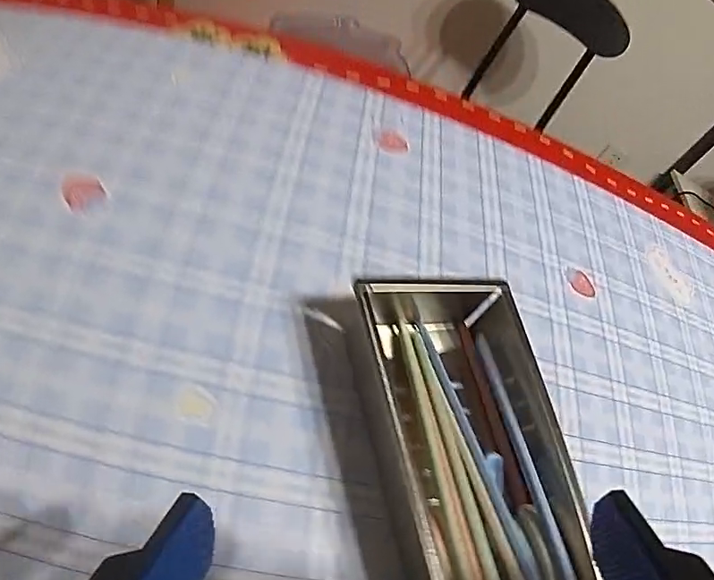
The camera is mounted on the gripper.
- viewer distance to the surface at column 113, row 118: 13 inches
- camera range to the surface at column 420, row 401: 11 inches
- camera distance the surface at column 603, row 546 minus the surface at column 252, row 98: -11 inches
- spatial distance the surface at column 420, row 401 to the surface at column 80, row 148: 10 inches
